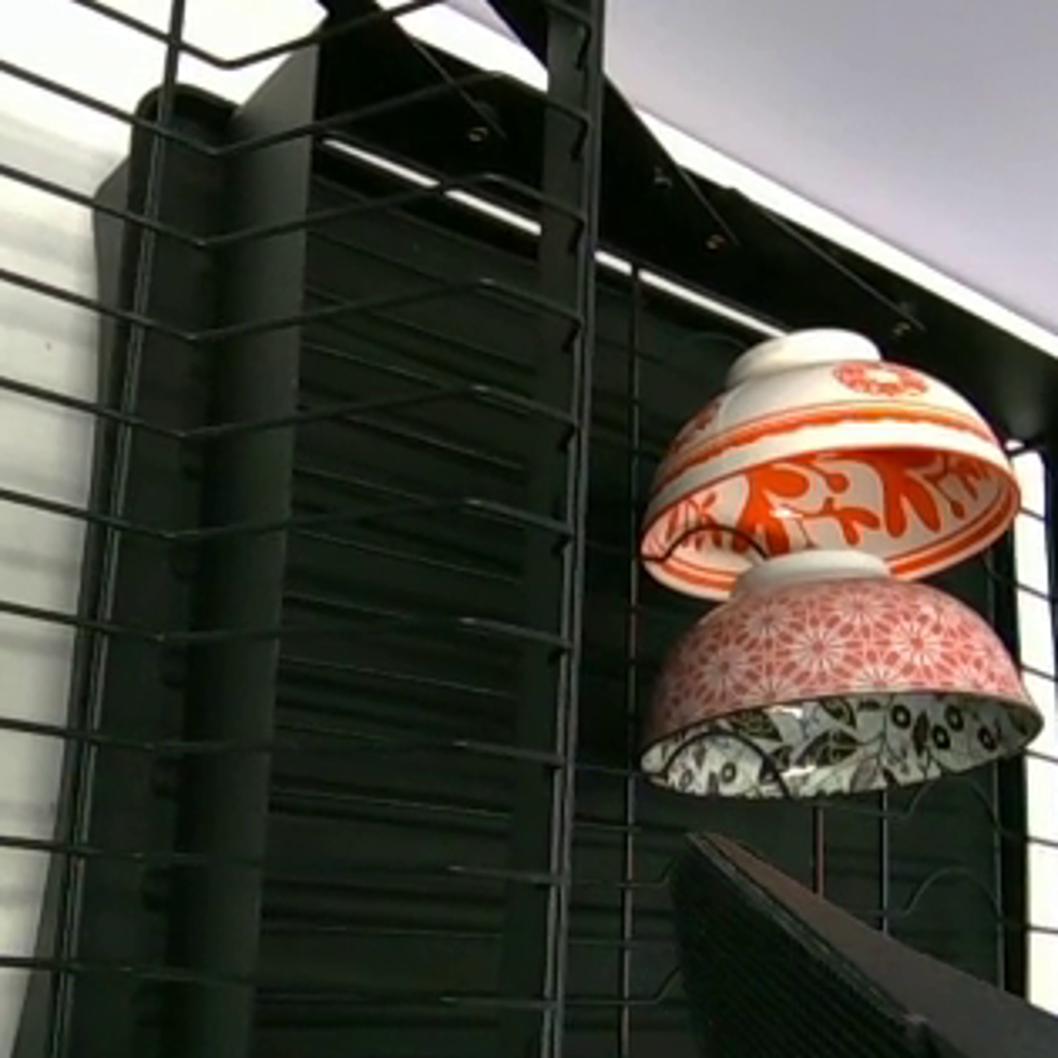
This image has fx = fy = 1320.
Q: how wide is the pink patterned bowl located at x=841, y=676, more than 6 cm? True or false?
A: true
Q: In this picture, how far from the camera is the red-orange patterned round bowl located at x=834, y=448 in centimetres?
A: around 36.9 cm
